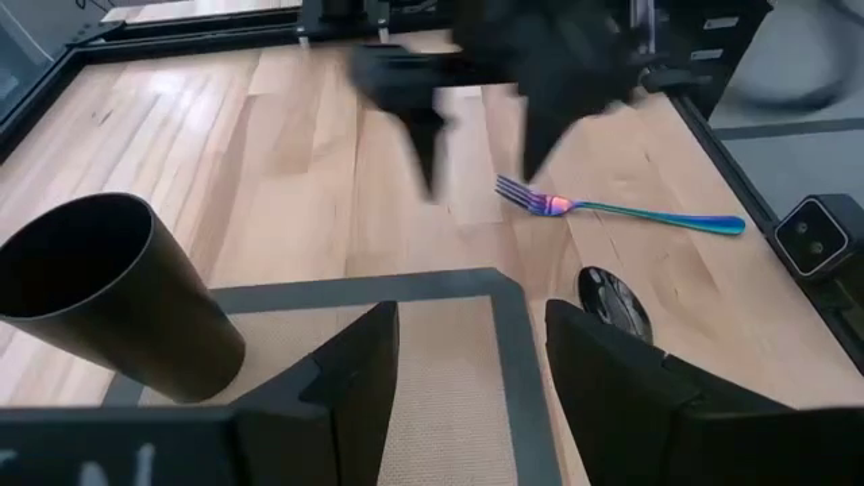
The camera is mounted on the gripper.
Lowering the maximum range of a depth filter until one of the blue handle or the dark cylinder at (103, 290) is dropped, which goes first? the blue handle
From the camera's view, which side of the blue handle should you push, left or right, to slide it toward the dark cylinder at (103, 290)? right
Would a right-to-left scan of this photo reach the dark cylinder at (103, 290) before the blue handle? no
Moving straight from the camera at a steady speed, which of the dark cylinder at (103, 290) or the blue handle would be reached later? the blue handle
